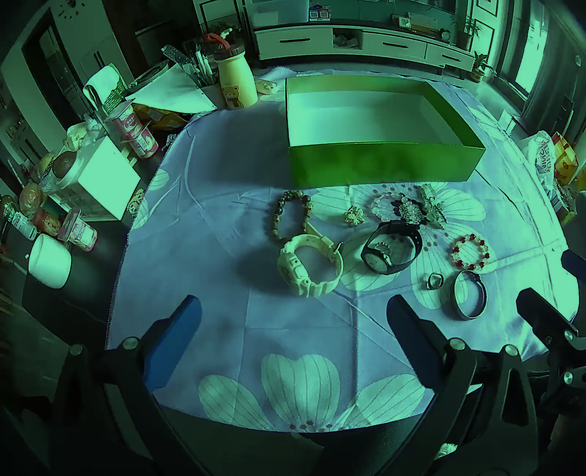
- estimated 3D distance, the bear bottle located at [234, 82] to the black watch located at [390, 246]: 40 cm.
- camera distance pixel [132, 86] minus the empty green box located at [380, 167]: 11 cm.
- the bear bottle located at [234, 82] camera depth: 36 cm.
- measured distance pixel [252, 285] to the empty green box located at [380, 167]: 21 cm.
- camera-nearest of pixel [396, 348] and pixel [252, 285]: Pixel [396, 348].
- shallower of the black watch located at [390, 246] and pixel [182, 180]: The black watch located at [390, 246].
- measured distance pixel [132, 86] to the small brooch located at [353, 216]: 61 cm.
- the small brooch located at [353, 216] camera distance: 25 cm.
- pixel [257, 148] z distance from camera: 34 cm.
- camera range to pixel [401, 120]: 35 cm.
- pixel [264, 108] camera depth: 40 cm.
